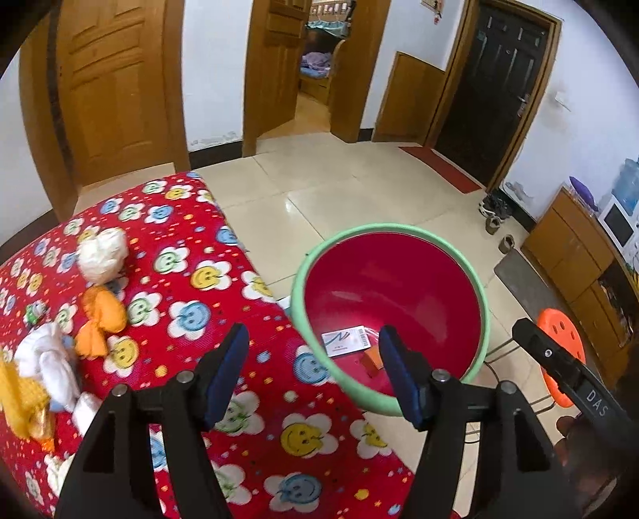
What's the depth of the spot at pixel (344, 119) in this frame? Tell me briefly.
Looks like 1786 millimetres.
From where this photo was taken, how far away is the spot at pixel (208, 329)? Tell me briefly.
Looks like 180 millimetres.
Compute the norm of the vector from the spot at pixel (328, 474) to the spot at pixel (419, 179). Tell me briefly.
Roughly 1861 millimetres in a straight line.
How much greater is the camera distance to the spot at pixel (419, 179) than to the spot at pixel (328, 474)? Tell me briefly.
1511 millimetres behind.
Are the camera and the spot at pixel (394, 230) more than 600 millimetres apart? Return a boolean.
False
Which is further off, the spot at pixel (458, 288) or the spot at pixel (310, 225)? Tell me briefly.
That's the spot at pixel (310, 225).
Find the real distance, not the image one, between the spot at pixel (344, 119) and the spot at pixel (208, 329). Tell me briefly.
They're about 2065 millimetres apart.
